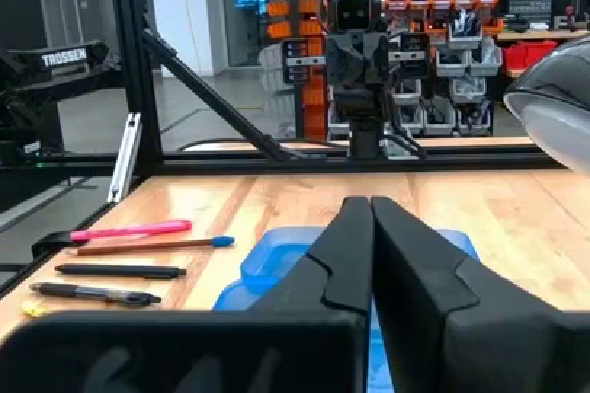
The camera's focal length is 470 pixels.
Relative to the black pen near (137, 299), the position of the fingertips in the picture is higher.
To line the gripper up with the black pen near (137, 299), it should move 0.18 metres to the left and 0.24 metres down.
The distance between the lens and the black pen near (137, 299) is 0.44 metres.
